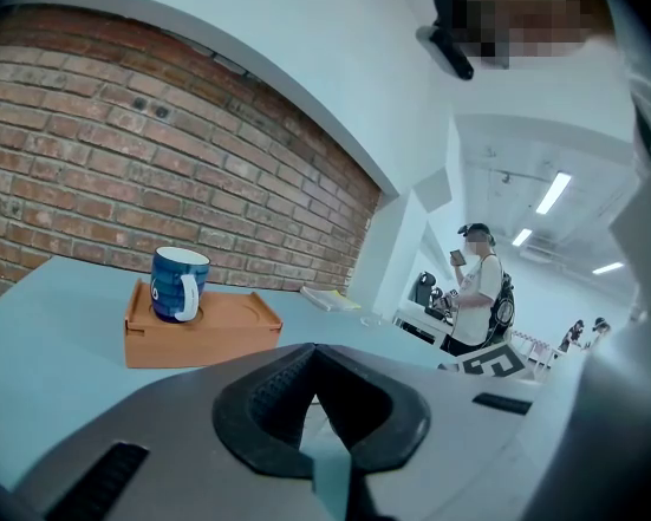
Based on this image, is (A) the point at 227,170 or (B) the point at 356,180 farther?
(B) the point at 356,180

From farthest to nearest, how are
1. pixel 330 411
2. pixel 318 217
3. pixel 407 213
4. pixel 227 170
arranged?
pixel 407 213, pixel 318 217, pixel 227 170, pixel 330 411

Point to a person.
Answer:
[479,293]

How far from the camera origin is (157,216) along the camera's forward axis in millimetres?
349

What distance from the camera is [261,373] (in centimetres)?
6.3

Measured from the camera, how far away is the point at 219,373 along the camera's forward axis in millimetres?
59

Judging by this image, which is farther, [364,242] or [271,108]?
[364,242]

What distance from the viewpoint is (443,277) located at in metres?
3.528

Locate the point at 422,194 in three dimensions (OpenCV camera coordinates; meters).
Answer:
(0.590, -0.397, 0.986)

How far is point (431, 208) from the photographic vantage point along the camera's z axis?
1.131m

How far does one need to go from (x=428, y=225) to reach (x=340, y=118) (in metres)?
1.202

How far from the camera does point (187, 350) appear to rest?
18.6 cm

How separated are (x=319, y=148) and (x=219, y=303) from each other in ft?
2.185

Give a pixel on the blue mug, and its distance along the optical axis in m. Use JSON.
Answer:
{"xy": [178, 284], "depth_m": 0.169}

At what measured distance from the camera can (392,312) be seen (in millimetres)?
1177

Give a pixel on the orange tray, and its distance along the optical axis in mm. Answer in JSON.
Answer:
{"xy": [219, 336], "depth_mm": 217}

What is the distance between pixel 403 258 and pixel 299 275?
2.160 feet

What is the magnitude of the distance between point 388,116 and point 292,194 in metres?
0.607

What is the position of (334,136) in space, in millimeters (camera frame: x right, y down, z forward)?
(44, -481, 611)

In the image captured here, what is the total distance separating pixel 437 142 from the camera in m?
0.829
